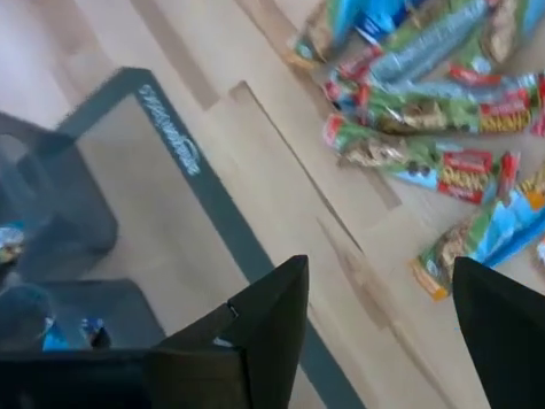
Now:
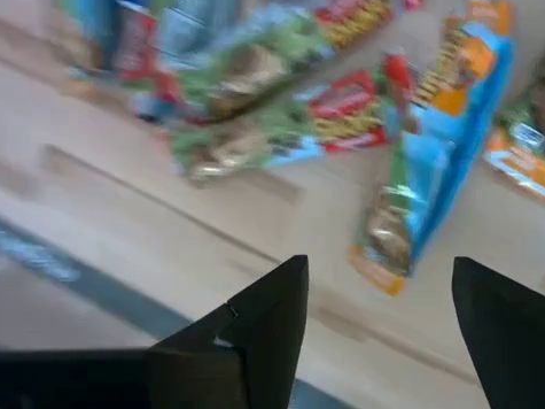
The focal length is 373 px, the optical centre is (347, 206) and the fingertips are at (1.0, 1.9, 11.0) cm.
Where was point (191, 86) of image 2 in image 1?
[377, 102]
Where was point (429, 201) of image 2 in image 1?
[488, 254]
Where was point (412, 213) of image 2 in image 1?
[475, 255]
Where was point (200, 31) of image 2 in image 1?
[397, 73]
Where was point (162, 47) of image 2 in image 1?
[373, 70]
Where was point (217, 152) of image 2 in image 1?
[373, 149]
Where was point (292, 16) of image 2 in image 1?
[465, 98]
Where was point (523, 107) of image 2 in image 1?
out of view
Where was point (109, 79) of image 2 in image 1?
[325, 68]
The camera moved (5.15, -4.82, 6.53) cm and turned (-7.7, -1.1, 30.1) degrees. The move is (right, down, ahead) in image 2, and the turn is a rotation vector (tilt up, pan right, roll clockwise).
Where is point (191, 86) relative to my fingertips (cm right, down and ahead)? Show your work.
In image 1: (377, 102)
Lens distortion: small
Without the rotation = (377, 102) rotated by (7.7, 1.1, -30.1) degrees = (313, 45)
Disparity in x = 313 − 191 = 122 px
Pixels from centre = 313 − 347 = -34 px
Depth = (focal length × move right − pixels from centre × move ahead) ÷ disparity = (373 × 5.15 − (-34) × 6.53) ÷ 122 = (1920.95 − (-222.02)) ÷ 122 = 2142.97 ÷ 122 = 17.6 cm
Right of the camera = (x − centre x) × depth ÷ focal length = (191 − 347) × 17.6 ÷ 373 = -7.4 cm
Down from the camera = (y − centre y) × depth ÷ focal length = (86 − 206) × 17.6 ÷ 373 = -5.7 cm
From the fingertips = (right, down, depth) − fingertips = (-7.4, -5.7, 17.6) − (1.0, 1.9, 11.0) = (-8.4, -7.6, 6.6) cm
Between the fingers? no
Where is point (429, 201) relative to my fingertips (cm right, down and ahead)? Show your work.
In image 1: (488, 254)
Lens distortion: small
Without the rotation = (488, 254) rotated by (7.7, 1.1, -30.1) degrees = (489, 126)
Disparity in y = 126 − 201 = -75 px
Pixels from centre = 126 − 206 = -80 px
Depth = (focal length × move down − pixels from centre × move ahead) ÷ disparity = (373 × (-4.82) − (-80) × 6.53) ÷ (-75) = (-1797.86 − (-522.4)) ÷ (-75) = -1275.46 ÷ (-75) = 17.0 cm
Right of the camera = (x − centre x) × depth ÷ focal length = (429 − 347) × 17.0 ÷ 373 = 3.7 cm
Down from the camera = (y − centre y) × depth ÷ focal length = (201 − 206) × 17.0 ÷ 373 = -0.2 cm
From the fingertips = (right, down, depth) − fingertips = (3.7, -0.2, 17.0) − (1.0, 1.9, 11.0) = (2.7, -2.1, 6.0) cm
Between the fingers? no
